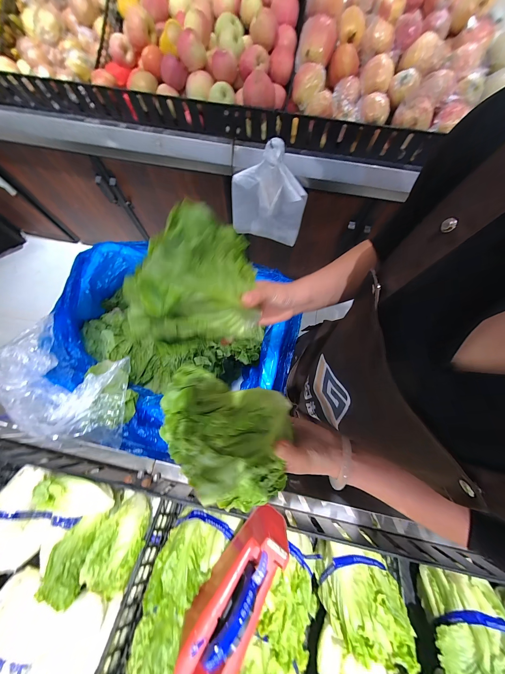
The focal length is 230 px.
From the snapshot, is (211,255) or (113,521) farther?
(113,521)

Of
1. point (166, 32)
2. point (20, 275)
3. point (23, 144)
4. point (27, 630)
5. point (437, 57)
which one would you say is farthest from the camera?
point (20, 275)

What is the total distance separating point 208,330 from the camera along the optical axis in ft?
1.00

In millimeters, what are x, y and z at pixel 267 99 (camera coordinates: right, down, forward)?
(53, -832, 809)

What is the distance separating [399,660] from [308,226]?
115.8cm

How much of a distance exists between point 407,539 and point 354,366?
1.532ft

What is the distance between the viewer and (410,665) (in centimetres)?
32.7

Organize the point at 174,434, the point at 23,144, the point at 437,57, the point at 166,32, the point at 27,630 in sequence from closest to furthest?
the point at 174,434 < the point at 27,630 < the point at 437,57 < the point at 166,32 < the point at 23,144

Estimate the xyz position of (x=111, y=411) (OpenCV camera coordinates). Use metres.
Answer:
(-0.310, 0.164, 0.509)

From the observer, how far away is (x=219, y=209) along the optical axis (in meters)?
1.04

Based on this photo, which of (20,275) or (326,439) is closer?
(326,439)

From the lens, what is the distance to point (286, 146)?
2.570ft

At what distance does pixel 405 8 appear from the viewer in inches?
25.50

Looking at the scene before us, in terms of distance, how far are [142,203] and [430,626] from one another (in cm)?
165.6

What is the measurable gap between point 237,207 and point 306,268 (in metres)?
0.46

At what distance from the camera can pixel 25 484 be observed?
0.45 meters

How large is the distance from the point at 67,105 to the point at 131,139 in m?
0.23

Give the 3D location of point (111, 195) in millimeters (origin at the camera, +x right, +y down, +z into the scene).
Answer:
(-698, -698, 1139)

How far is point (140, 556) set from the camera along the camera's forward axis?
38.5 centimetres

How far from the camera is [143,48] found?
77.9cm

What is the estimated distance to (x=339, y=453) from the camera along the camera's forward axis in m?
0.32

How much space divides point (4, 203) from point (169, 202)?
1.08 meters

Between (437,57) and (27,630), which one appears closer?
(27,630)
